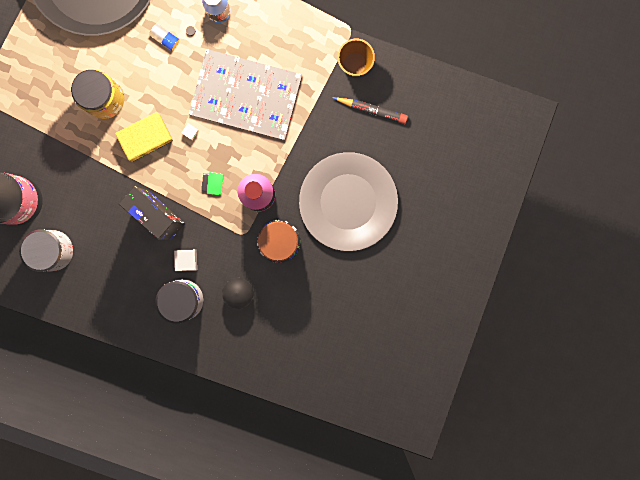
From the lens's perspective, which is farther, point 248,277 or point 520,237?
point 520,237

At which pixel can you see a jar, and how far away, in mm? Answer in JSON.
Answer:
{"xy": [97, 94], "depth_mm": 2174}

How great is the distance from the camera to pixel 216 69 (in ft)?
7.553

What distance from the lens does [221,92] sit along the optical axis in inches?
90.62

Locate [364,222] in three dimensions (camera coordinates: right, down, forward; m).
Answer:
(0.081, -0.032, 2.308)

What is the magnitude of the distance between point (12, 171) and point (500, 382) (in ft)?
4.218

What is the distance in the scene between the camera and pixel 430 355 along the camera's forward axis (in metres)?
2.310

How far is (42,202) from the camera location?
2312 millimetres

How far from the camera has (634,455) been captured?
9.827ft

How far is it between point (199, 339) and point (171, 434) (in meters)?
0.276

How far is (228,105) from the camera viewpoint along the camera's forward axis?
2301 mm

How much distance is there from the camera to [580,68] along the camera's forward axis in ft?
9.852

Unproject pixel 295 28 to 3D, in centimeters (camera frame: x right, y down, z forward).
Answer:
(-4.5, -38.5, 231.4)

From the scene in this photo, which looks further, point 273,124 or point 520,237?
point 520,237

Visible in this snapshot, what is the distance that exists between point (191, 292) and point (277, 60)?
45.7 cm

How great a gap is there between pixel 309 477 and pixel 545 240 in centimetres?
110.6

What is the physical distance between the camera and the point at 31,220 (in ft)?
7.561

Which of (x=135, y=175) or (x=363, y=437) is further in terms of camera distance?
(x=363, y=437)
